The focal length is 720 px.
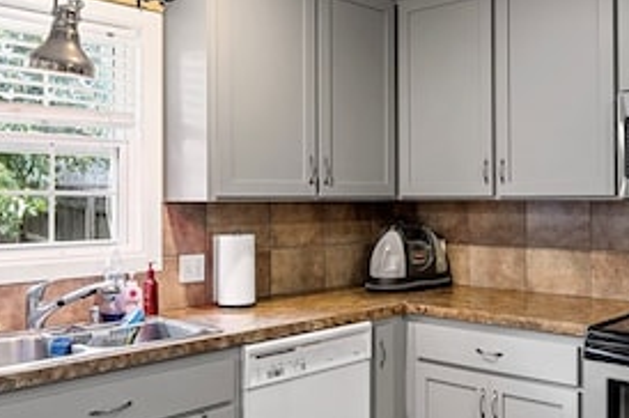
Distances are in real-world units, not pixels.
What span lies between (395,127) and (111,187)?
132 cm

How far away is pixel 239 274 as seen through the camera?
2.99 metres

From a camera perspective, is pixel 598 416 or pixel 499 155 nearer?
pixel 598 416

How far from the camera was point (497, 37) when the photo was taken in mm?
3043

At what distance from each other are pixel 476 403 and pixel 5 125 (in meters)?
1.99

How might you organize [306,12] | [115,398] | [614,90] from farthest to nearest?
[306,12], [614,90], [115,398]

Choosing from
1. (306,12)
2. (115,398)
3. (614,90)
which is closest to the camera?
(115,398)

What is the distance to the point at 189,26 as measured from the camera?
2.90 metres

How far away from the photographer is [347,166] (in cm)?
329

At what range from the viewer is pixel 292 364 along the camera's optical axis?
266cm

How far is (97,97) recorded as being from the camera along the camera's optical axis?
2.90 m

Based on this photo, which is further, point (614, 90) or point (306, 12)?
point (306, 12)

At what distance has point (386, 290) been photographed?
3.28 metres

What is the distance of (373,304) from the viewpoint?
9.87 feet

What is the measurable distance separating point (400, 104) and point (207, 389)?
5.49 ft

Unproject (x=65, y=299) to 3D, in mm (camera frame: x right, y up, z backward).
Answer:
(-811, -300, -2581)

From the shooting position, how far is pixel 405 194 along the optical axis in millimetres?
3439

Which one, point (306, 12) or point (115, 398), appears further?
point (306, 12)

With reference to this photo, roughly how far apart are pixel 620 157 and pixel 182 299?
1834 mm

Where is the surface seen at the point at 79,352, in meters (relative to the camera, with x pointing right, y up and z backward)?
(-0.74, -0.46, -2.50)

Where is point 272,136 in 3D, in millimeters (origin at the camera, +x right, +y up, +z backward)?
(-159, 299, -3021)

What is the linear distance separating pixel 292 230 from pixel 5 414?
1608 millimetres

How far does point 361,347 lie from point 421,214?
1.12 m
